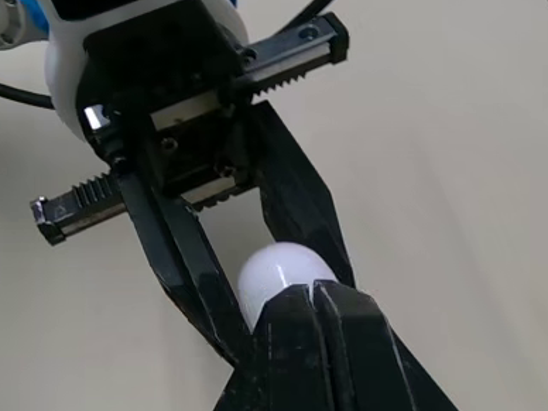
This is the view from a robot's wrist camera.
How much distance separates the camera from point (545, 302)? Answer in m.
0.241 m
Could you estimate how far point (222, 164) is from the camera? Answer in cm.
16.8 cm
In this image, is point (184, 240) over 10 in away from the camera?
No
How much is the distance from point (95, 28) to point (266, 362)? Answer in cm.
10.6 cm
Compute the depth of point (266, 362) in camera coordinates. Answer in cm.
6.9 cm
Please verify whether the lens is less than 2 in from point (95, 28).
No
